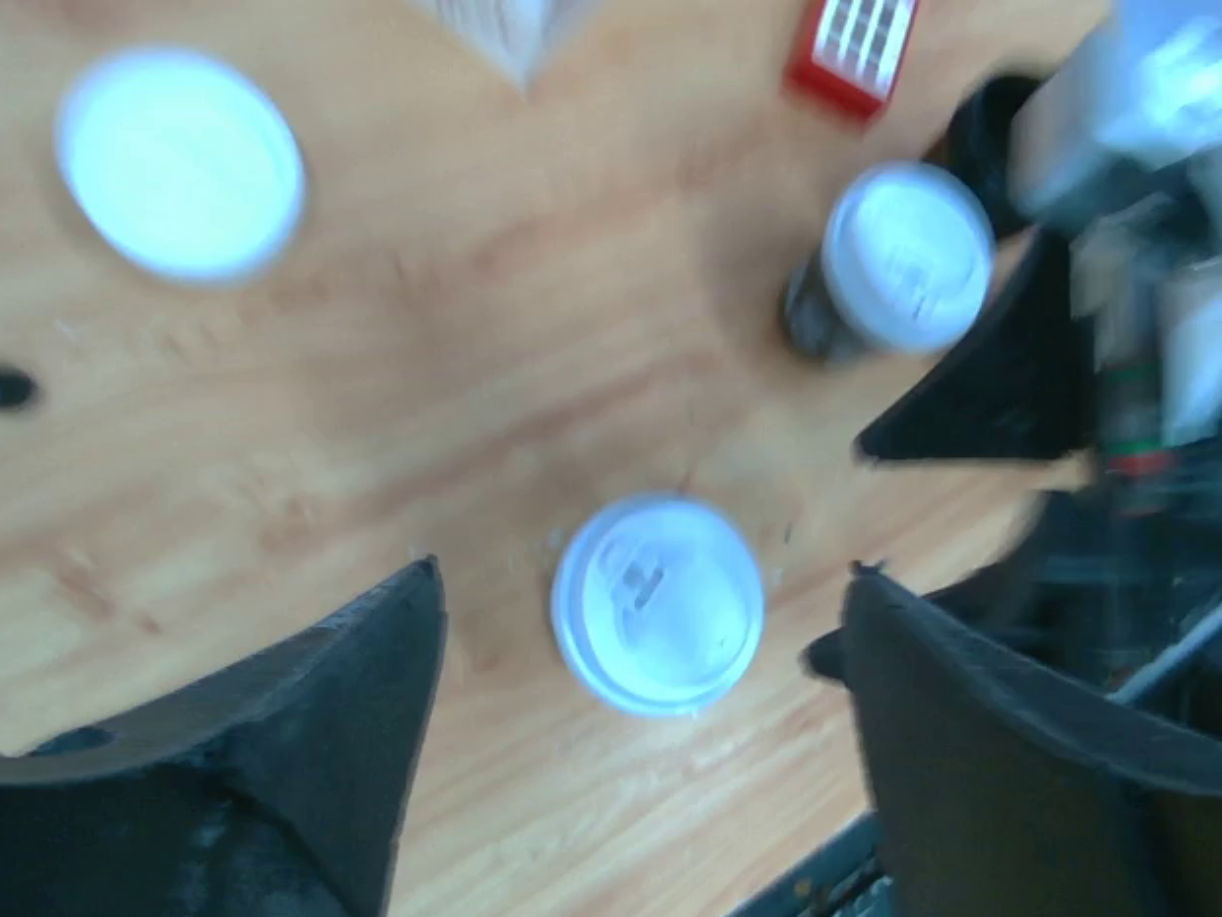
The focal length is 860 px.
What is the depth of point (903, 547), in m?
0.503
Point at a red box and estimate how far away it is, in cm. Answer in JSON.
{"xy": [852, 48], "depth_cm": 51.5}
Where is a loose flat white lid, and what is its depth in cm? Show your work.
Position in the image: (180, 162)
Edge pixels: (104, 239), (256, 87)
Apparent size = sqrt((256 - 104)^2 + (239 - 87)^2) = 215 px
True size: about 9.4 cm
Distance from the camera = focal length * true size / apparent size = 860 * 9.4 / 215 = 37.6 cm
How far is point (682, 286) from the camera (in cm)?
48.7
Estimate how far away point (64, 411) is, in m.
0.377
